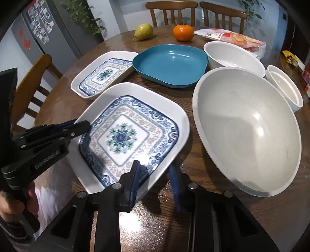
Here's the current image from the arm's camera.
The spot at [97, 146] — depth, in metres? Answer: 0.154 metres
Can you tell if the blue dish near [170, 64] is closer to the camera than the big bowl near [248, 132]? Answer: no
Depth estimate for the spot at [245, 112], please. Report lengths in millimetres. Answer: 123 millimetres
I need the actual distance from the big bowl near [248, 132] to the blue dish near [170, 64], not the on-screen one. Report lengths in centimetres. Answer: 17.9 centimetres
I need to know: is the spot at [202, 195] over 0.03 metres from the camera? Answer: yes
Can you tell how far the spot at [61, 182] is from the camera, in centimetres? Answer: 13.9 centimetres
